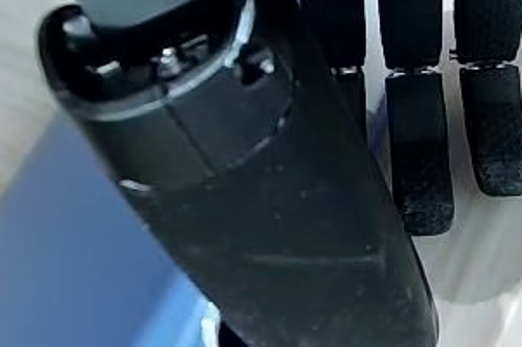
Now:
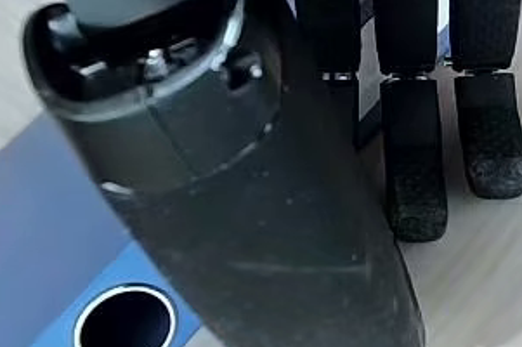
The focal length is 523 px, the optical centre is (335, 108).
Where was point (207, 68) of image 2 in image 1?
moved
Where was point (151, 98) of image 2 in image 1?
moved
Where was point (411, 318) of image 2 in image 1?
on the gripper
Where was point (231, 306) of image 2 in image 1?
on the gripper
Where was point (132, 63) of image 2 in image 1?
on the gripper
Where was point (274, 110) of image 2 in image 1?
on the gripper
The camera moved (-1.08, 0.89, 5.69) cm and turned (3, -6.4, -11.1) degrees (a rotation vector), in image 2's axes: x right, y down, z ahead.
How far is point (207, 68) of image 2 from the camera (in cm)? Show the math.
Match in image 1: it moved, so can't triangulate
Estimated depth ~ 5.5 cm
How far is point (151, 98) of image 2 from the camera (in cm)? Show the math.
Match in image 1: it moved, so can't triangulate
Estimated depth ~ 5.5 cm
